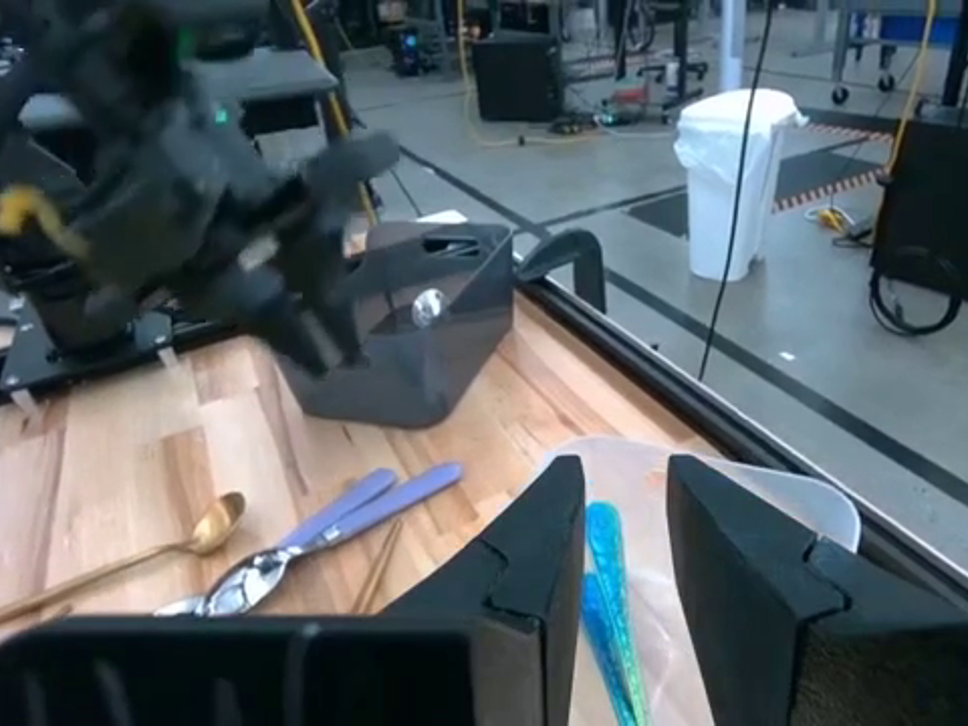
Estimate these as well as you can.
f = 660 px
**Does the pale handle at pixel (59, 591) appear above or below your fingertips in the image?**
below

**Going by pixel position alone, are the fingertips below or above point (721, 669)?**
above

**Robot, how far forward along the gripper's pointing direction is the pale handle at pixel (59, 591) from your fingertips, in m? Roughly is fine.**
0.20 m

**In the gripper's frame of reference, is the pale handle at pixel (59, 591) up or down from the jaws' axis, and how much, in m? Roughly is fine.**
down: 0.19 m

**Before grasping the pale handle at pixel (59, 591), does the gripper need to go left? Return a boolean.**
true

